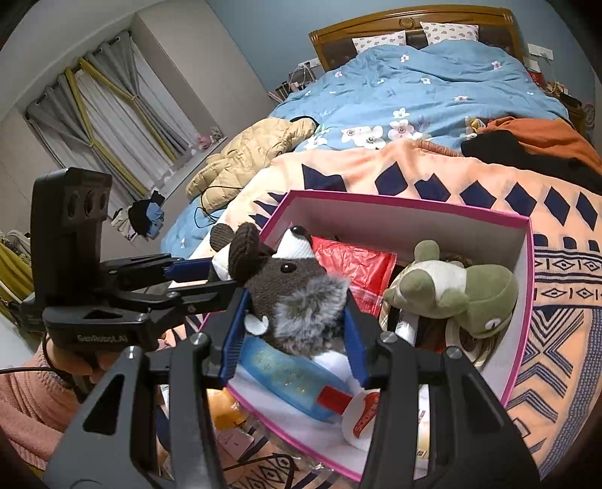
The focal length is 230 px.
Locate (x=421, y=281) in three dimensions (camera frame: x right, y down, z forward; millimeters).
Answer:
(95, 33, 148)

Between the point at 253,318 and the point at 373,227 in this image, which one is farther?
the point at 373,227

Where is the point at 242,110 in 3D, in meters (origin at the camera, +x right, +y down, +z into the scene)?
(-0.552, -1.413, 2.293)

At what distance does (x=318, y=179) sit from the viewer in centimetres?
47.6

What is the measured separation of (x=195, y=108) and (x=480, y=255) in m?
2.640

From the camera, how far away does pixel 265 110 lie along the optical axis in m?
2.504

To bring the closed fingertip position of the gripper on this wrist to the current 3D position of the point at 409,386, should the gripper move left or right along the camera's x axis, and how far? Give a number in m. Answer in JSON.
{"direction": "right", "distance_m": 0.034}

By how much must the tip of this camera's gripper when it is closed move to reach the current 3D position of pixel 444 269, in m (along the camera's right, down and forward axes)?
(0.129, -0.008, 0.035)

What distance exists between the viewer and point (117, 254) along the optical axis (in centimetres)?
169.1

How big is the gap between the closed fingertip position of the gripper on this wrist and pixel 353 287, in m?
0.152

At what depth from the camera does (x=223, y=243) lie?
0.204m

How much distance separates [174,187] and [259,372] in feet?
7.171

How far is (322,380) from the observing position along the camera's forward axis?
211 millimetres

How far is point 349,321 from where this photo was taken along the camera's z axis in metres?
0.093

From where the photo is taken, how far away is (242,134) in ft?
3.393

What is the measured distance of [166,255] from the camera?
0.629ft

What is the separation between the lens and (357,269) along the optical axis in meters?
0.269

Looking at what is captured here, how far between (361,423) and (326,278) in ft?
0.515

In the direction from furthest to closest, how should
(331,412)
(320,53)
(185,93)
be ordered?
(185,93)
(320,53)
(331,412)

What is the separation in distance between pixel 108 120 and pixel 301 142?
2.208 metres

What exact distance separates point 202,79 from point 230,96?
1.264 feet

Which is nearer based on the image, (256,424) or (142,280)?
(142,280)

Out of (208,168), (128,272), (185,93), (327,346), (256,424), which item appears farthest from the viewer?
(185,93)

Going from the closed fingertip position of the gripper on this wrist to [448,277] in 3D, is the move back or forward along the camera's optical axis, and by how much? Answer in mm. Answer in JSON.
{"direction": "forward", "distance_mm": 28}

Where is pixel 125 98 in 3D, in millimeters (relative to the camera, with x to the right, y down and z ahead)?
(-1709, -1421, 1596)

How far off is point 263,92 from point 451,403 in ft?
9.844
